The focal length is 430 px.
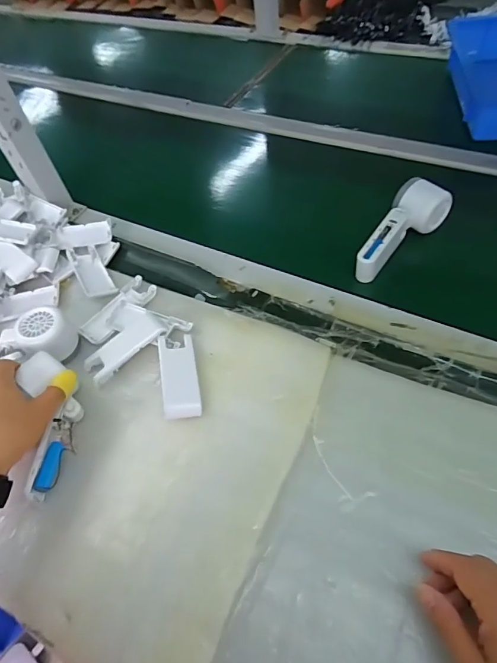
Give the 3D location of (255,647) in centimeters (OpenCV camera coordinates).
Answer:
(0.6, 24.5, 33.6)

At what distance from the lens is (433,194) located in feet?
1.820

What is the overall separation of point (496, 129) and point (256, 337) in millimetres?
510

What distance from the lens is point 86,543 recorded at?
15.37 inches

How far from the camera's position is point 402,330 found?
490mm

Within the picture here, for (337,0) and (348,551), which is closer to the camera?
(348,551)

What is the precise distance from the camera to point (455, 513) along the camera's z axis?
375mm

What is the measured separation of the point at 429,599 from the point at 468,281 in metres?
0.835

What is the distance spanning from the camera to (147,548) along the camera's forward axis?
38.1 cm

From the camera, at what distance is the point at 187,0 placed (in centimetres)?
114.0

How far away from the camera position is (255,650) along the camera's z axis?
0.334 m

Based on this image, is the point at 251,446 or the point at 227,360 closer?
the point at 251,446

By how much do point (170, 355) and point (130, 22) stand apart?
1.255 m

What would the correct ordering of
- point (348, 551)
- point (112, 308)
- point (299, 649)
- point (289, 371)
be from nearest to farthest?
1. point (299, 649)
2. point (348, 551)
3. point (289, 371)
4. point (112, 308)

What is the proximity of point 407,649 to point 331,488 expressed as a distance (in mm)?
126

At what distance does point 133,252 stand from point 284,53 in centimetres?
67.7

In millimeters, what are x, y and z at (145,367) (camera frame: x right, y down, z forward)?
(-117, 41, 488)

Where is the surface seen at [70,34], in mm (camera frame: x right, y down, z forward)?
(-605, -1007, 1468)

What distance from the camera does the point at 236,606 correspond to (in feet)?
1.150

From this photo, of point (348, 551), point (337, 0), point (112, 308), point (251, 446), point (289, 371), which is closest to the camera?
point (348, 551)

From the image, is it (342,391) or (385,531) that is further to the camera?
(342,391)

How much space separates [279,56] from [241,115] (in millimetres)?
268

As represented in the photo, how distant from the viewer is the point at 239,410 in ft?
1.472
